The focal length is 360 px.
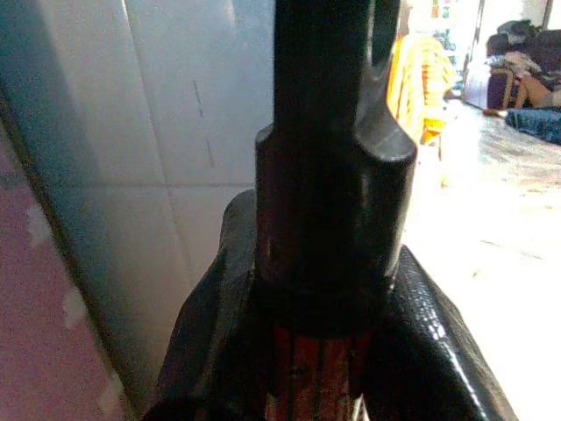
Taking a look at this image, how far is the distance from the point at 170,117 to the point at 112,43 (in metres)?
0.089

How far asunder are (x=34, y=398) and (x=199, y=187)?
25.5 centimetres

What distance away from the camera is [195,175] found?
1.357 feet

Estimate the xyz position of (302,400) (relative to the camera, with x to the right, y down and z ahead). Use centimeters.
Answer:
(0.3, 3.6, 6.8)

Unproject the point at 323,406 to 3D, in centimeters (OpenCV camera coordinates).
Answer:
(0.7, 3.8, 6.8)

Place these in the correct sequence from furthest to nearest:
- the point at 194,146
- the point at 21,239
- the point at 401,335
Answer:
the point at 194,146 → the point at 21,239 → the point at 401,335

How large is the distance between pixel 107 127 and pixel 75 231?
0.170 m

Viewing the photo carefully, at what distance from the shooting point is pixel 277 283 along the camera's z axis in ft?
0.190

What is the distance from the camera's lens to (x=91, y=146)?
420mm

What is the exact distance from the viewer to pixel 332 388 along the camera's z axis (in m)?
0.066

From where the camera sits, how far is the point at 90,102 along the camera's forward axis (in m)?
0.393

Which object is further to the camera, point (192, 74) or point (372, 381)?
point (192, 74)

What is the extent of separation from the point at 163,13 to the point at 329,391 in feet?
1.212

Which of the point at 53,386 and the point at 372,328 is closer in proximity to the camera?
the point at 372,328

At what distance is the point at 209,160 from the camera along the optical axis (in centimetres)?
40.1

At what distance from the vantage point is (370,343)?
62mm

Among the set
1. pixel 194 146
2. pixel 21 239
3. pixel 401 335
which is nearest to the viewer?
pixel 401 335

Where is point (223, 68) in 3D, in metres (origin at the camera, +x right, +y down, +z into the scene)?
(-0.060, -0.137, 0.351)

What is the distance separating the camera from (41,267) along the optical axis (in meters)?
0.342

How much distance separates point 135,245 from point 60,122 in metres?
0.175

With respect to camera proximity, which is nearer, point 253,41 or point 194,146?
point 253,41

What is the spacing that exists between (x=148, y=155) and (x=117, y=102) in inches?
2.54

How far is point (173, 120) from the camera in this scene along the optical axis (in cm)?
38.7
